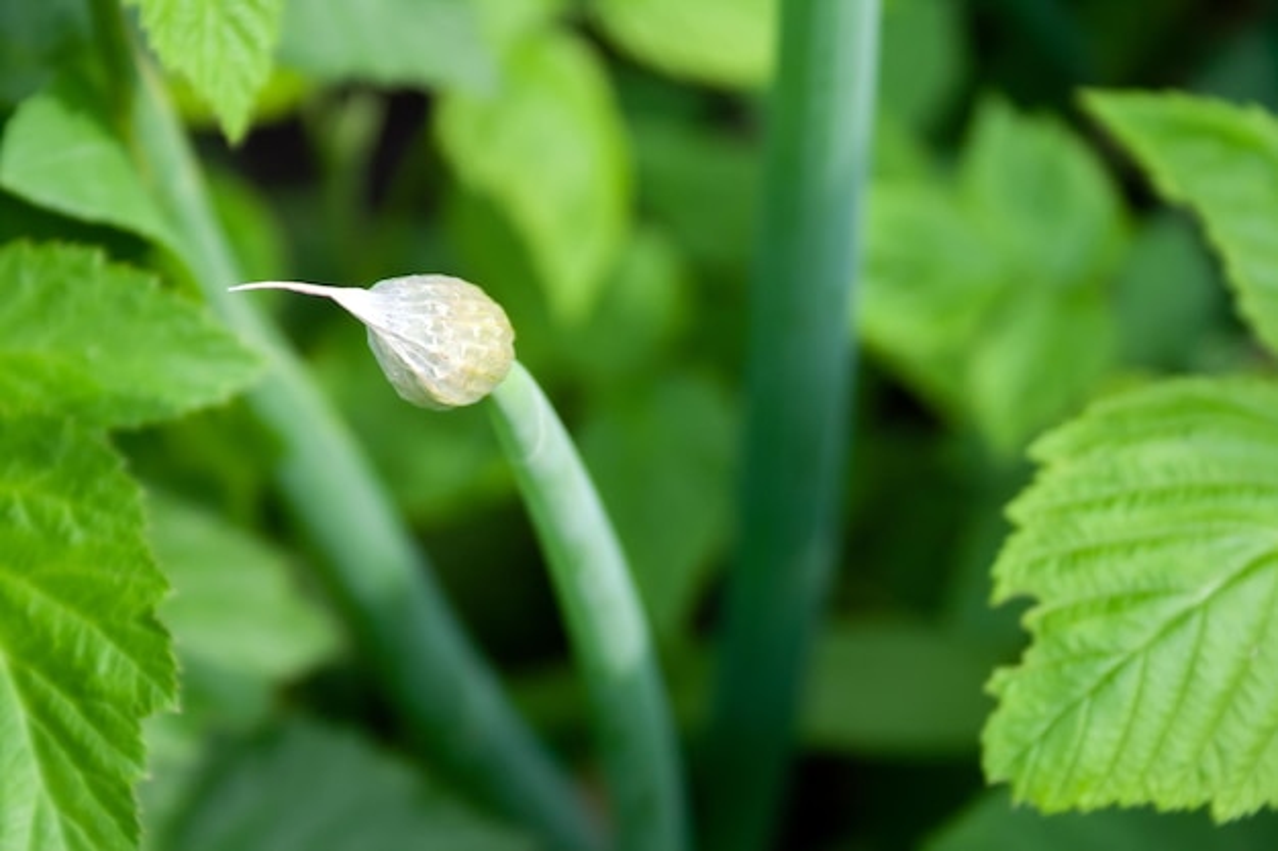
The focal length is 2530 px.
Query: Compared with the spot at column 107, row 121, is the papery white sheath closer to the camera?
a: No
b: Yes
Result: b
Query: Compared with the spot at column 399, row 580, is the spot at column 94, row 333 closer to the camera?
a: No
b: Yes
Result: b
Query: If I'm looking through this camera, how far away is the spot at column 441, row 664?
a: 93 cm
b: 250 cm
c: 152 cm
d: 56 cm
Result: d
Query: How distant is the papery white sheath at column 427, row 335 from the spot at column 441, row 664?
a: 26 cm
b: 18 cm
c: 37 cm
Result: b
